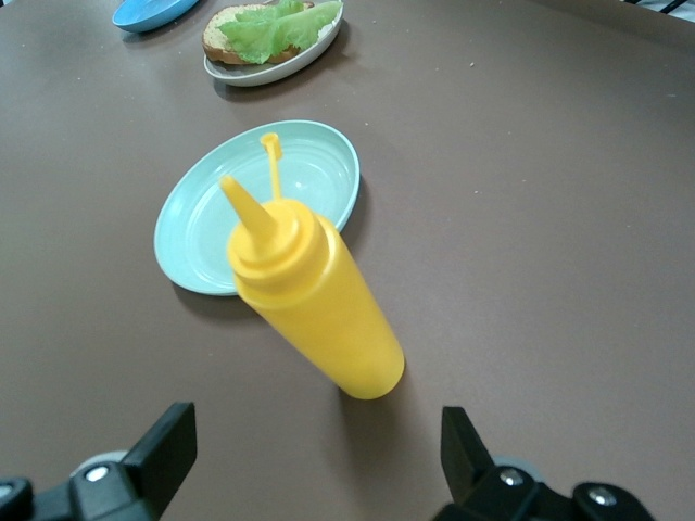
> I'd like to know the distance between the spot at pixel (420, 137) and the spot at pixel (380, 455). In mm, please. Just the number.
275
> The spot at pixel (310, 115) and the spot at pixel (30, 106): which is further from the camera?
spot at pixel (30, 106)
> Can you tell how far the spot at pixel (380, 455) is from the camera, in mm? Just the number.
247
